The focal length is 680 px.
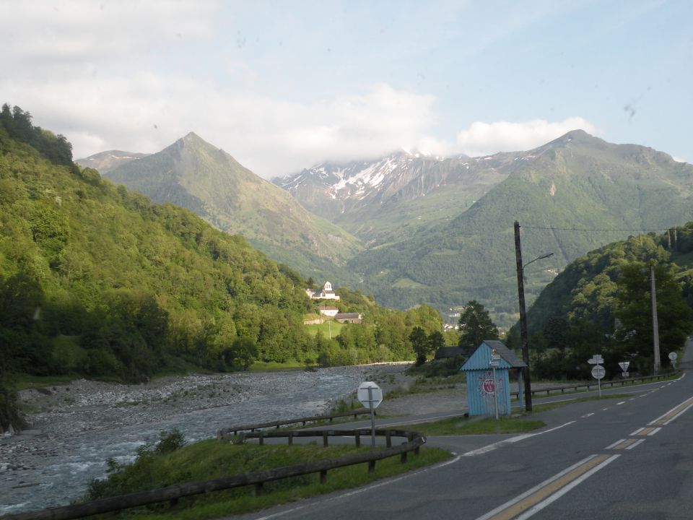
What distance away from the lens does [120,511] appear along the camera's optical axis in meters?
20.6

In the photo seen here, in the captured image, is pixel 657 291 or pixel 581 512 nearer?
pixel 581 512

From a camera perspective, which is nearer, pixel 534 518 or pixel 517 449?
pixel 534 518

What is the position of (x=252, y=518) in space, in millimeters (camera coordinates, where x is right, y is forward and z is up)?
(-1662, 11953, -4553)

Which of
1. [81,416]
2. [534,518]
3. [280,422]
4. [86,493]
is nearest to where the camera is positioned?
[534,518]

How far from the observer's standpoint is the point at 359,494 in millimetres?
13750

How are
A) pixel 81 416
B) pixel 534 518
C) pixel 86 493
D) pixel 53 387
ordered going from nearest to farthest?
pixel 534 518 < pixel 86 493 < pixel 81 416 < pixel 53 387

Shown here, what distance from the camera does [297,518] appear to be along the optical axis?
1143cm

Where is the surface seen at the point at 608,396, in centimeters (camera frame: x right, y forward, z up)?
(1778, 4603, -929)

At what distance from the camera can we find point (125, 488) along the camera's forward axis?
969 inches

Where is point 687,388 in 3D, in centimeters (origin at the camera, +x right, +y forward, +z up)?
(2373, 4712, -896)

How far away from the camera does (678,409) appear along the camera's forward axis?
3108 centimetres

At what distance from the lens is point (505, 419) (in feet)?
105

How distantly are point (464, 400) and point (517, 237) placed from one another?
24.9 meters

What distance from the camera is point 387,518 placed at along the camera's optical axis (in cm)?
1092

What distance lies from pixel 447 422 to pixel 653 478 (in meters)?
21.3

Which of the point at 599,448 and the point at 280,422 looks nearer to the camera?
the point at 599,448

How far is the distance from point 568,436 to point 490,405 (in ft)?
37.8

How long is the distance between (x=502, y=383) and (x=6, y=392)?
3848cm

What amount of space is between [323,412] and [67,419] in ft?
70.2

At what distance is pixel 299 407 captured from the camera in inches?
2564

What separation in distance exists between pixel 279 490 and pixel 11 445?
28.8m

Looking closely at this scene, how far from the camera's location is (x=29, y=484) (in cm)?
2902
